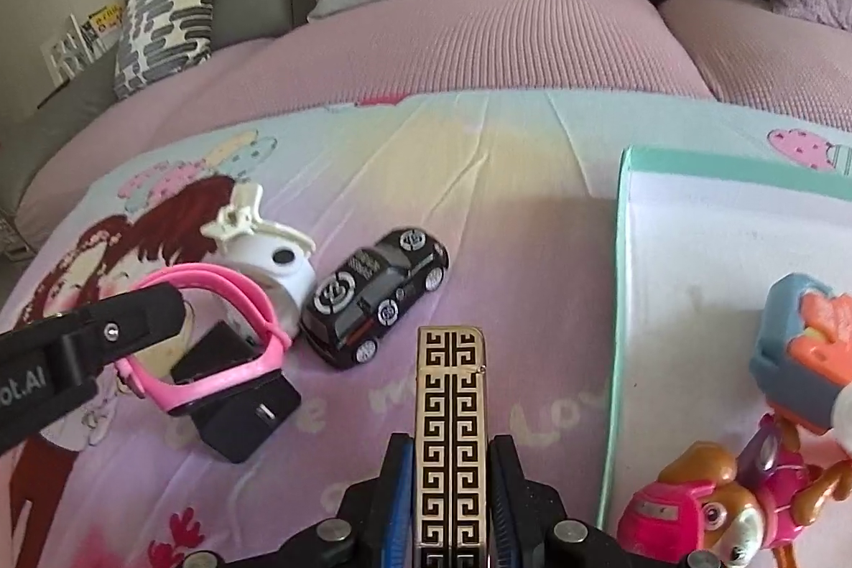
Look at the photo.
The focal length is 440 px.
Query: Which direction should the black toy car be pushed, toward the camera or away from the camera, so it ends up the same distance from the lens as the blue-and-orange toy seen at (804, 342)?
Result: toward the camera
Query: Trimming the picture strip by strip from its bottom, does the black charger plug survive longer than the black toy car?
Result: no
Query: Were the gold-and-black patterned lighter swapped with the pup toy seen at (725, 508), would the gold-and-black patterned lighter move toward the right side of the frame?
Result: yes
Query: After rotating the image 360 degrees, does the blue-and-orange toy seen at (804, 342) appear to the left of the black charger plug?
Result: no
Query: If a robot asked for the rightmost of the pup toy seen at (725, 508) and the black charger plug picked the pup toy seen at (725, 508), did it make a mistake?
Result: no
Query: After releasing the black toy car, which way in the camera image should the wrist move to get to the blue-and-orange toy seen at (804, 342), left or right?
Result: right
